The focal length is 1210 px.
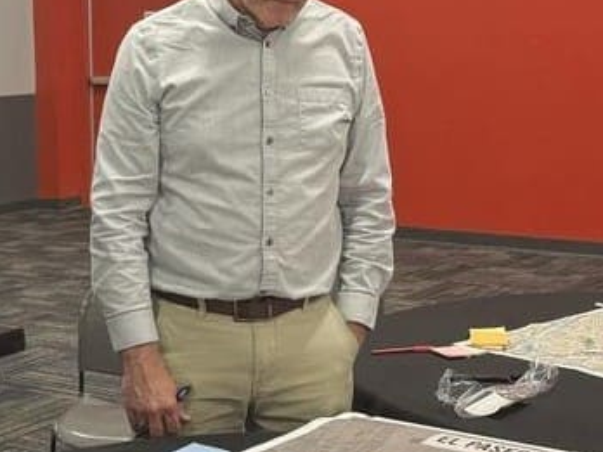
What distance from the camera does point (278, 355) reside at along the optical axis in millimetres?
2279

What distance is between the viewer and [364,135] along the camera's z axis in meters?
2.43

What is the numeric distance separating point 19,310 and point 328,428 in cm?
393

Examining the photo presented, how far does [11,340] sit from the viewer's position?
15.2ft

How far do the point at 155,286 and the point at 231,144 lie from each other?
0.99 feet

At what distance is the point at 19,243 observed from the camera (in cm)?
718

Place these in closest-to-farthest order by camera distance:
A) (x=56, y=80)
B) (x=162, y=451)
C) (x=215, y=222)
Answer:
(x=162, y=451)
(x=215, y=222)
(x=56, y=80)

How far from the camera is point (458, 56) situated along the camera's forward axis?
662cm

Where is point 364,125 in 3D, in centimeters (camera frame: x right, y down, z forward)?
(13, -20, 243)

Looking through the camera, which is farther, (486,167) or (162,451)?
(486,167)

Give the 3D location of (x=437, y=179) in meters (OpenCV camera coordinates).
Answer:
(0.77, -0.26, 6.80)

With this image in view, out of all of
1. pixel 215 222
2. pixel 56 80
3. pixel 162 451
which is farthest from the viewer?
pixel 56 80

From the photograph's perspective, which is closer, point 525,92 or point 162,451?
point 162,451

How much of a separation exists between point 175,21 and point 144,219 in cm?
37

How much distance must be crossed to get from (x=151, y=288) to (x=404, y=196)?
4.72 m

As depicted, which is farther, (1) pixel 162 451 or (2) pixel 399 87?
(2) pixel 399 87

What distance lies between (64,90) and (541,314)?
19.8 feet

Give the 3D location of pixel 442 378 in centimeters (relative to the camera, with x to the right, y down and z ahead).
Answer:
(25, 27, 217)

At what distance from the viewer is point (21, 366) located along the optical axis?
4813 millimetres

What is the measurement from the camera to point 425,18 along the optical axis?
6703 millimetres

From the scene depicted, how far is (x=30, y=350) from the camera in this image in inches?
197

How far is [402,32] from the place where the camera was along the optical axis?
6798 millimetres

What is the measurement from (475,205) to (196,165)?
15.0 ft
